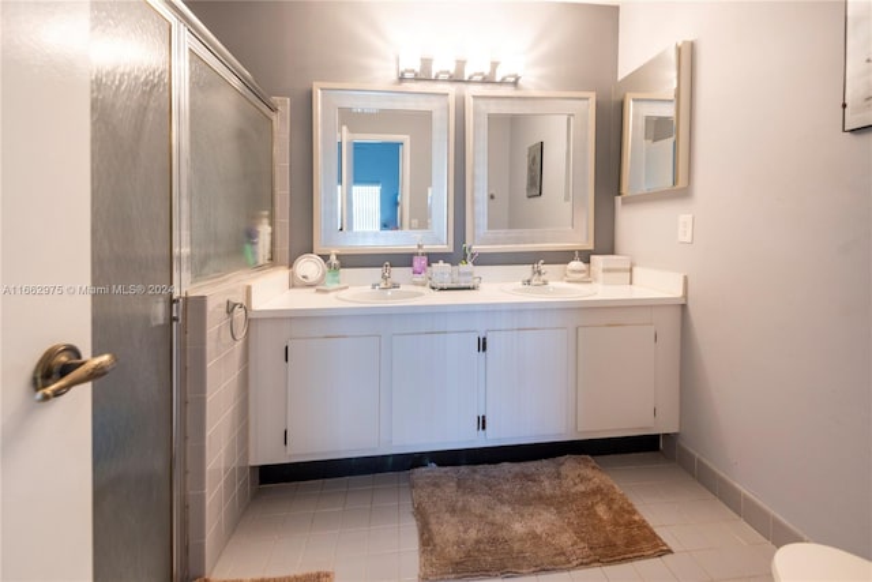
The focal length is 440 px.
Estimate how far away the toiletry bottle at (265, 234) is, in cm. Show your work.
Edges: (264, 210), (264, 264)
Real size ≈ 25.1 cm
Size in pixels = 264 - 210 = 54 px
Distance = focal length · real size / size in pixels = 440 · 25.1 / 54 = 204.5 cm
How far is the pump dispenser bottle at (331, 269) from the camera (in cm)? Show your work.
Edges: (333, 251), (332, 287)
Real size ≈ 17.6 cm
Size in pixels = √((333 - 332)² + (287 - 251)²) = 36 px
Distance = focal length · real size / size in pixels = 440 · 17.6 / 36 = 215.1 cm
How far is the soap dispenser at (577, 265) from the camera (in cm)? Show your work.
Edges: (577, 250), (577, 282)
Real size ≈ 16.5 cm
Size in pixels = 282 - 250 = 32 px
Distance = focal length · real size / size in pixels = 440 · 16.5 / 32 = 226.9 cm
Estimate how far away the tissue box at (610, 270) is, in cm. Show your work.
Edges: (589, 269), (631, 269)
Real size ≈ 21.6 cm
Size in pixels = 631 - 589 = 42 px
Distance = focal length · real size / size in pixels = 440 · 21.6 / 42 = 226.3 cm
